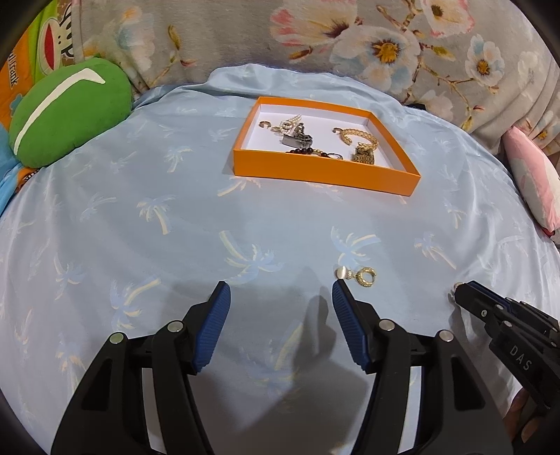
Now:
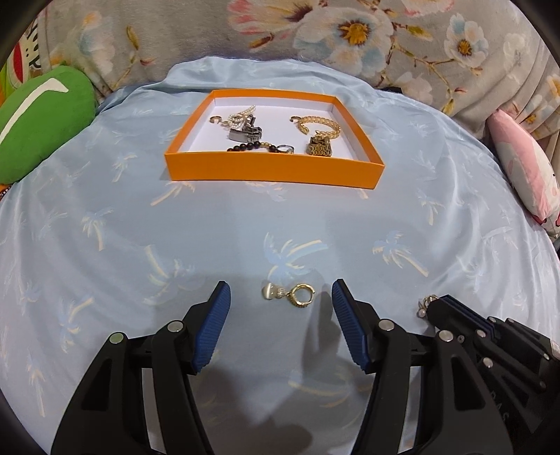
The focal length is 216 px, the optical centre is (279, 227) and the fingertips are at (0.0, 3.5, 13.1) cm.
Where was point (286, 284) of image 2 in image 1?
[353, 268]
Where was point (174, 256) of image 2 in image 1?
[251, 242]
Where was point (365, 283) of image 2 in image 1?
[408, 271]
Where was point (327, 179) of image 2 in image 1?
[374, 185]
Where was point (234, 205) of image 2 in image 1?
[299, 202]
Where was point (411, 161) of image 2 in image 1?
[437, 174]
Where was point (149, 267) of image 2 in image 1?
[226, 251]
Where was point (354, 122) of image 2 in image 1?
[391, 136]
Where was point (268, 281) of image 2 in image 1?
[339, 265]
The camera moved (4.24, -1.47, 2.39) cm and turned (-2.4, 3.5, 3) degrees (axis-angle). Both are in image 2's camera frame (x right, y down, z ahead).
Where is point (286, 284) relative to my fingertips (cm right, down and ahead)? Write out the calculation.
In image 1: (353, 268)
Lens distortion: too large to triangulate
Depth by eye ≈ 13.4 cm
Right of the camera = (x - centre x) * depth / focal length = (286 - 279) * 13.4 / 216 = 0.4 cm
Down from the camera = (y - centre y) * depth / focal length = (284 - 227) * 13.4 / 216 = 3.5 cm
Offset = (right, down, depth) - fingertips = (0.4, 3.5, 13.4) - (0.0, 3.5, 13.1) = (0.4, 0.0, 0.3) cm
Would the fingertips close on that exact spot? yes
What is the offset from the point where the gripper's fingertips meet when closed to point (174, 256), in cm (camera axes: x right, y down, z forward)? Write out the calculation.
In image 1: (251, 242)
Lens distortion: too large to triangulate
Depth by eye ≈ 13.7 cm
Right of the camera ≈ -7.4 cm
Down from the camera ≈ 2.1 cm
Offset = (right, down, depth) - fingertips = (-7.4, 2.1, 13.7) - (0.0, 3.5, 13.1) = (-7.4, -1.4, 0.6) cm
Would the fingertips close on that exact spot? no
